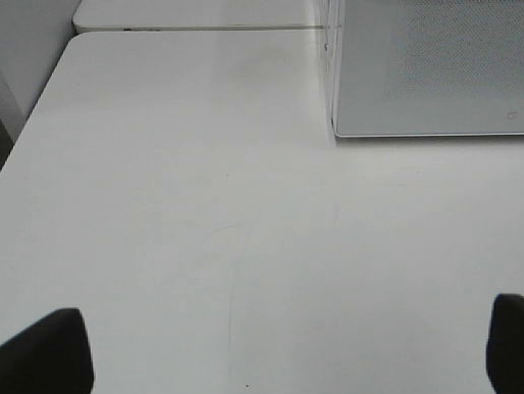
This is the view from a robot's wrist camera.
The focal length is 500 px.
**Determine if the microwave at pixel (418,66) is positioned left of the end effector.
[a] Yes
[b] No**
b

**Along the viewing direction, how far away is the microwave at pixel (418,66)?
[a] 45.8cm
[b] 85.3cm**
a

**image from the wrist: is it up or down to get on the microwave at pixel (418,66)
[a] up
[b] down**
a

